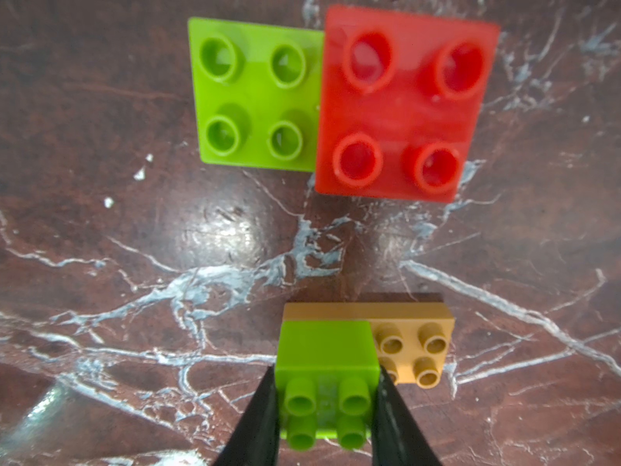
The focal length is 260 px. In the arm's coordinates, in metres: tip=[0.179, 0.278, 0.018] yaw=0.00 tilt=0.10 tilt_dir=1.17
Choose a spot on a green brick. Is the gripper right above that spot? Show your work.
Green brick: at (327, 350)
Going straight down, the gripper lands at: (325, 378)
Offset right in the picture ≈ 0.000 m
Offset up in the picture ≈ 0.017 m
Picture right, in the arm's axes = (cos(yaw), sin(yaw)) = (cos(0.00), sin(0.00)) = (1.000, 0.000)
Picture up, in the arm's axes = (-sin(yaw), cos(yaw)) = (0.000, 1.000)
Move = offset right · picture right + offset up · picture up = 0.000 · (1.000, 0.000) + 0.017 · (0.000, 1.000) = (0.000, 0.017) m
Target = tip + move = (0.179, 0.278) + (0.000, 0.017) = (0.179, 0.295) m
Distance to move = √(0.000² + 0.017²) = 0.017 m
Lined up (within 0.02 m)? 0.017 < 0.02, so yes
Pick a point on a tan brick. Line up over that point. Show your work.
Tan brick: at (412, 342)
Going straight down, the gripper lands at: (325, 378)
Offset right in the picture ≈ 0.033 m
Offset up in the picture ≈ 0.008 m
Picture right, in the arm's axes = (cos(yaw), sin(yaw)) = (cos(0.00), sin(0.00)) = (1.000, 0.000)
Picture up, in the arm's axes = (-sin(yaw), cos(yaw)) = (0.000, 1.000)
Move = offset right · picture right + offset up · picture up = 0.033 · (1.000, 0.000) + 0.008 · (0.000, 1.000) = (0.033, 0.008) m
Target = tip + move = (0.179, 0.278) + (0.033, 0.008) = (0.212, 0.286) m
Distance to move = √(0.033² + 0.008²) = 0.034 m
Lined up before moving (within 0.02 m)? 0.034 ≥ 0.02, so no
